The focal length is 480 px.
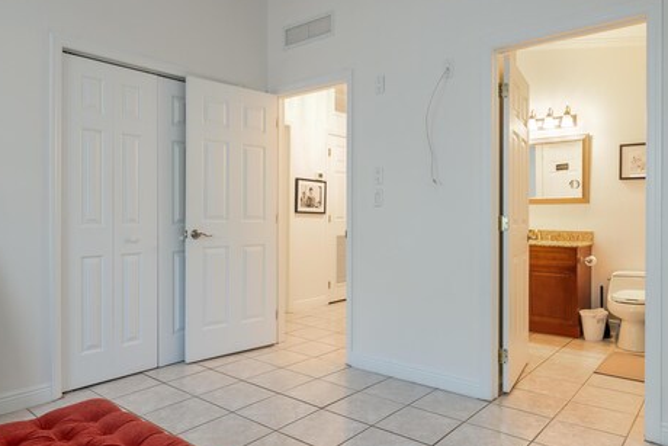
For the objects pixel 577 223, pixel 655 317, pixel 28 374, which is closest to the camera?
pixel 655 317

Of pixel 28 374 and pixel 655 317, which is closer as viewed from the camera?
pixel 655 317

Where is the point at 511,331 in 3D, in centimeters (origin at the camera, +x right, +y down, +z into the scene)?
(113, 69, 300)

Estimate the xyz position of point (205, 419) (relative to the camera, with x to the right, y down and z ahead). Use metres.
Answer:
(-0.69, 1.06, 2.58)

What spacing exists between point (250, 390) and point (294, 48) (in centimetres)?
262

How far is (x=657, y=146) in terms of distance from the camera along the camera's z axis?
7.47ft

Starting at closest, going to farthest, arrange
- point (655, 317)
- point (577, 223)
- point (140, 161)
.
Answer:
point (655, 317)
point (140, 161)
point (577, 223)

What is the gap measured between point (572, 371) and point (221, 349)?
261 centimetres

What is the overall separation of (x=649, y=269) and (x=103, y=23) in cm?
343

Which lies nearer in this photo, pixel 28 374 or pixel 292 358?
pixel 28 374

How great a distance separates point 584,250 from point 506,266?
6.45 ft

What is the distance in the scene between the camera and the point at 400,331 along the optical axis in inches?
128

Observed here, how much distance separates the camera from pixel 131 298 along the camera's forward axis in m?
3.31

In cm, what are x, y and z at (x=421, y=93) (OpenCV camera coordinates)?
(58, -84, 316)

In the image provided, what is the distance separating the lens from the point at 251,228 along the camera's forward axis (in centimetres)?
388

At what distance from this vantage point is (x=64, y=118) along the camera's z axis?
2.98 m

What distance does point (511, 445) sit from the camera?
2.25 meters

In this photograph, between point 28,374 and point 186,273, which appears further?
point 186,273

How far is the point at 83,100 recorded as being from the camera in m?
3.07

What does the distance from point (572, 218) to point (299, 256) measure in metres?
2.99

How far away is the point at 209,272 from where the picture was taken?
3620 mm

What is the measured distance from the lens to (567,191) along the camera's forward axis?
476 centimetres

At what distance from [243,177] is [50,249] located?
143 cm
